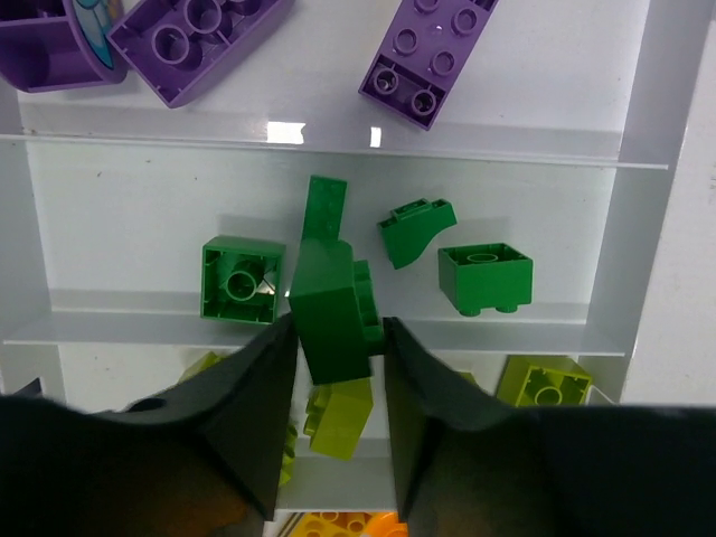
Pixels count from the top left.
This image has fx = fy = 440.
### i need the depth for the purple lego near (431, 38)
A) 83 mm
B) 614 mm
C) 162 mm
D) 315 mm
C

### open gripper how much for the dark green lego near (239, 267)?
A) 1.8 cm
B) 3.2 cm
B

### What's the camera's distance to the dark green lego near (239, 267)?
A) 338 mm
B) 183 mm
B

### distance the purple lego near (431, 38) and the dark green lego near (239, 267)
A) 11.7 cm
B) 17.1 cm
A

